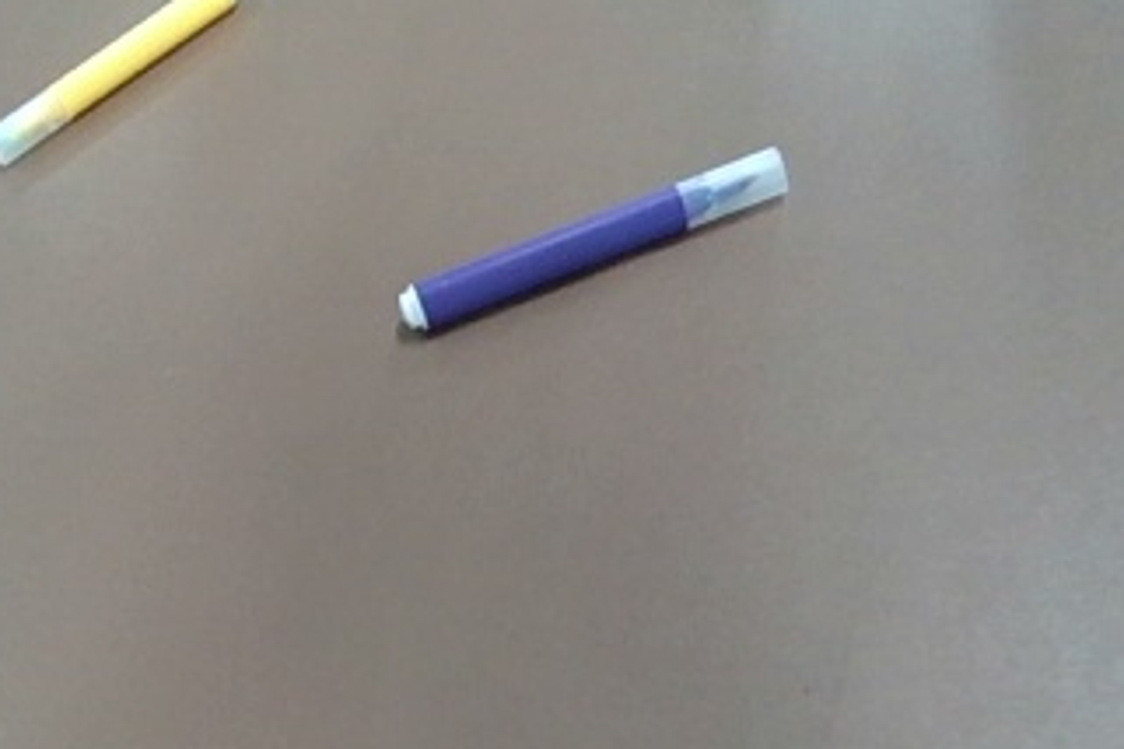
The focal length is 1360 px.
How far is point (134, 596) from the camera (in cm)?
40.9
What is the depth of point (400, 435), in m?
0.421
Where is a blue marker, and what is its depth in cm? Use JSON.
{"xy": [684, 208], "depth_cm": 43.8}
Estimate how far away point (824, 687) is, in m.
0.336
